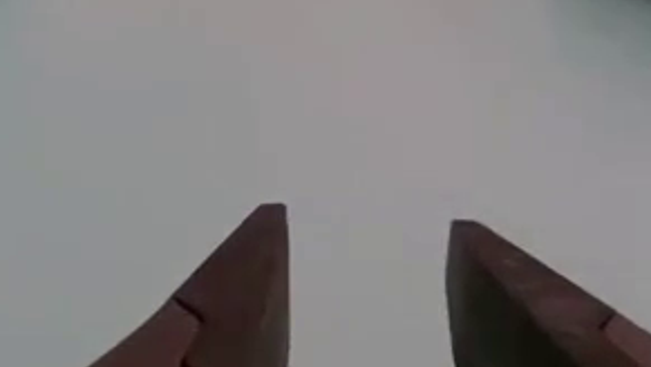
From the viewpoint of this photo, the spot at pixel (x=347, y=57) is 28.3 cm away.
From the lens, the spot at pixel (x=327, y=90) is about 26.6 cm away.
In this image, the depth of the spot at pixel (x=251, y=113) is roughly 24.6 cm.
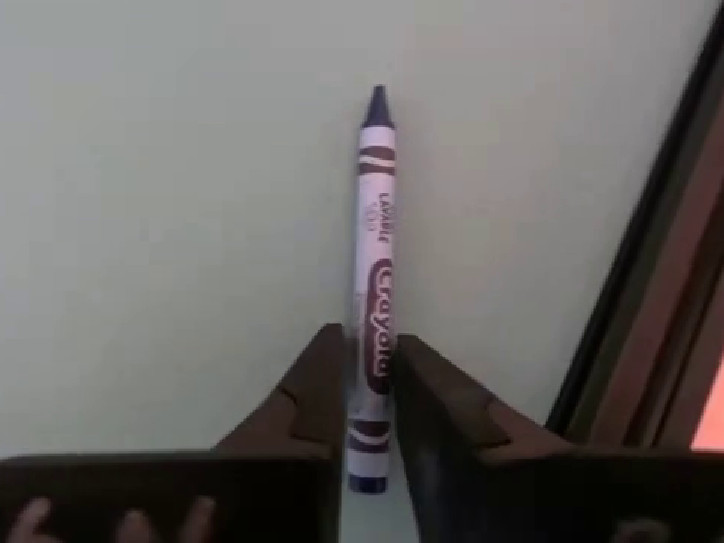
From the viewpoint of this photo, the spot at pixel (x=350, y=522) is 10.5 cm away.
From the lens, the spot at pixel (x=2, y=175) is about 10.5 cm away.
In this image, the depth of the spot at pixel (x=688, y=252) is roughly 11.8 cm.
